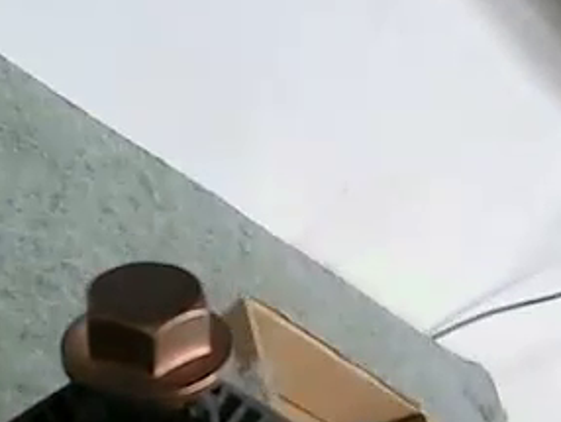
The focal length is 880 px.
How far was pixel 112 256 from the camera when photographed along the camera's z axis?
423 millimetres

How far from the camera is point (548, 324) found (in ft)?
2.68

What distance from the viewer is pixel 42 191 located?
16.11 inches

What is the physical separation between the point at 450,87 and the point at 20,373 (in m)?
0.39

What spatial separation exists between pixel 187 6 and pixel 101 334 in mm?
411

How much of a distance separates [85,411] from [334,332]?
0.48 metres

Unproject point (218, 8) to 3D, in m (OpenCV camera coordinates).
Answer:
(-0.036, -0.115, 0.510)

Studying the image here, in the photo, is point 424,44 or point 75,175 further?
point 424,44

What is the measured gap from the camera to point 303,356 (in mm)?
447

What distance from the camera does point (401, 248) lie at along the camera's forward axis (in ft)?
2.33

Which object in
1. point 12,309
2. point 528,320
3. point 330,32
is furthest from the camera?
point 528,320

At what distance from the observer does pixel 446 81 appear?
60.7 centimetres

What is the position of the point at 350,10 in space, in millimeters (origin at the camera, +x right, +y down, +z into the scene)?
(40, -118, 543)

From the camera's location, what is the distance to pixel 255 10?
520 mm

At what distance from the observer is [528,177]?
702mm

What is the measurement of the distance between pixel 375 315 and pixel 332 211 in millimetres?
97

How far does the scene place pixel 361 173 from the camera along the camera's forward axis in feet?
2.10

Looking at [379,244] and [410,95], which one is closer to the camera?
[410,95]

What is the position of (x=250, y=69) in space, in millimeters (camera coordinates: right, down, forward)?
(-19, -86, 547)

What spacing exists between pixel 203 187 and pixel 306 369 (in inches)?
6.79

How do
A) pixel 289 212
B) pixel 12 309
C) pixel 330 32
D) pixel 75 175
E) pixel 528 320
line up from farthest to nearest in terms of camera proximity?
pixel 528 320, pixel 289 212, pixel 330 32, pixel 75 175, pixel 12 309

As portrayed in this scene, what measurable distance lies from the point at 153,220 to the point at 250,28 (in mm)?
129

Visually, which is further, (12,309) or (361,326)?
(361,326)
